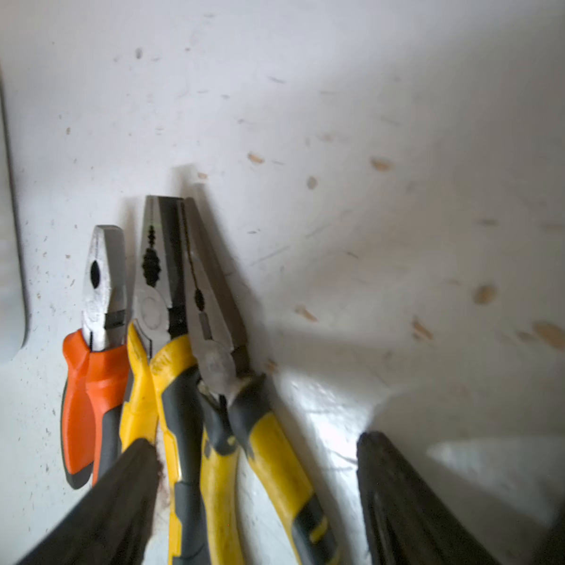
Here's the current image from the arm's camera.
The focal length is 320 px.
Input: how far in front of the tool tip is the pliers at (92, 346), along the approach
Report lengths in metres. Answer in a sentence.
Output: Along where the gripper points, the separation between its tips and the pliers at (92, 346) is 0.064 m.
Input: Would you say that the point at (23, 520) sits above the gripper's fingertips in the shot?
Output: No.
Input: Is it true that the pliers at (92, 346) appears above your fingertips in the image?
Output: Yes.
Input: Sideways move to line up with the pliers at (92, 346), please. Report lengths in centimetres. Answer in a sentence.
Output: The sideways correction needed to align the end effector with the pliers at (92, 346) is 8.1 cm left.
